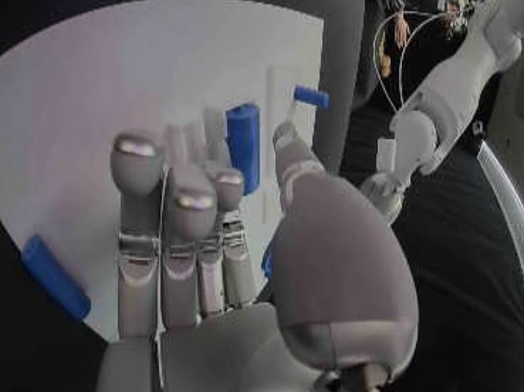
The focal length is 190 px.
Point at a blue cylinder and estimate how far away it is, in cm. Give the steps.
Position in the image: (243, 139)
Endpoints: (229, 149), (259, 149)
Size in pixels = 259 − 229 = 30 px
True size ≈ 2.5 cm
Distance = focal length × true size ÷ size in pixels = 190 × 2.5 ÷ 30 = 15.8 cm
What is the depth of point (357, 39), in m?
0.44
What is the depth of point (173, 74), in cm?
10.7
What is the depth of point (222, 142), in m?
0.16
